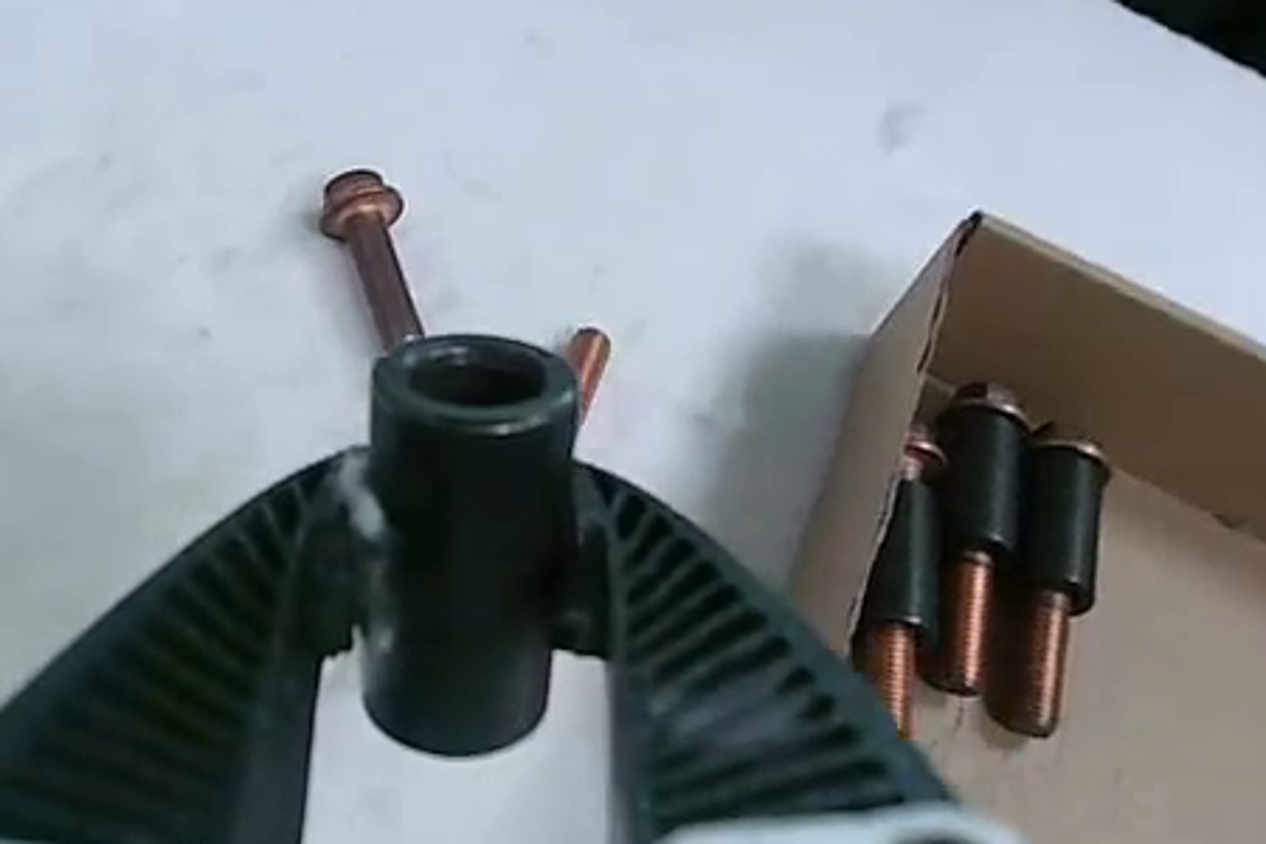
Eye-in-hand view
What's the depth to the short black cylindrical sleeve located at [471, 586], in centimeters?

11.6 centimeters

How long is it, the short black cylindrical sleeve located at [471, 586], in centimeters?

4.1 centimeters

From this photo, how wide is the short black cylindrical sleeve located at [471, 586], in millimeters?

20 millimeters

